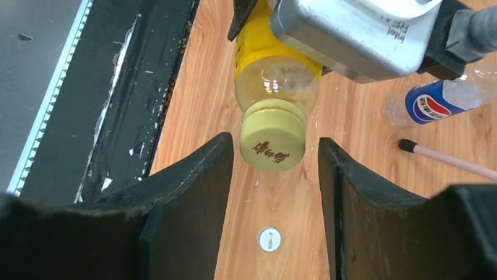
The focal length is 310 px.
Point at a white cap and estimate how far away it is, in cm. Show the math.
Location: (269, 239)
Edges: (258, 239), (281, 239)
Apparent span = 281 - 258 = 23 px
Physical span ≈ 3.1 cm
Depth = focal length · physical span / apparent span = 310 · 3.1 / 23 = 41.8 cm
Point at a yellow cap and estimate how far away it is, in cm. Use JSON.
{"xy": [272, 138], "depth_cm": 13.8}
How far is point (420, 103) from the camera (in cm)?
42.7
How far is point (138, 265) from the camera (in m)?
0.063
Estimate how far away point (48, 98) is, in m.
0.361
